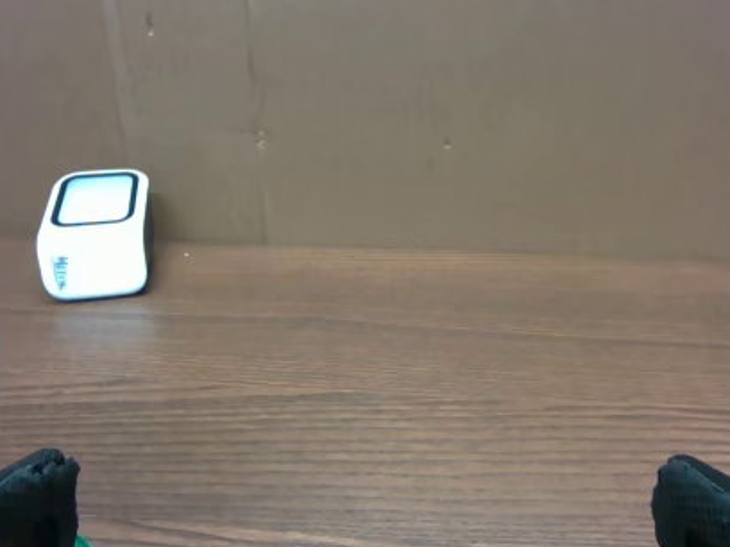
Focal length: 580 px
[request] Point (721, 238) is how far from the camera?
[reply] 588 mm
[request] is the camera less than 100 mm away from point (412, 472)
Yes or no?
[reply] no
[request] Point (4, 456) closer than 200 mm to the lens? Yes or no?
[reply] no
[request] Who's closer to the camera, point (104, 220) or point (525, 530)?
[reply] point (525, 530)
[request] How far into the scene is point (138, 61), counting from the camera?
[reply] 578 mm
[request] depth of point (612, 412)
[reply] 388 mm
